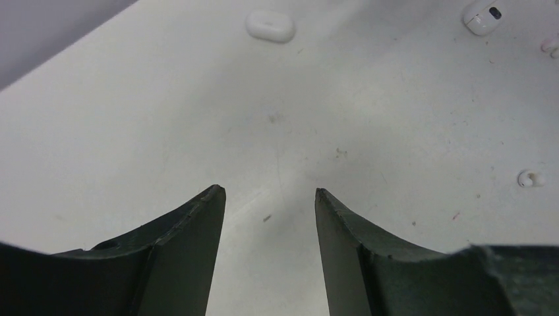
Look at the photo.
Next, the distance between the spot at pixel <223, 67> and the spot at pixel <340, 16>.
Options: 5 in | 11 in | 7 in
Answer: 7 in
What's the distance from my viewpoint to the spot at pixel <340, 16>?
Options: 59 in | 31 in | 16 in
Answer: 16 in
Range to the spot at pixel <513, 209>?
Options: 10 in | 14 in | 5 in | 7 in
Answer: 14 in
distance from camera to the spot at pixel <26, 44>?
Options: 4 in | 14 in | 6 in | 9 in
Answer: 14 in
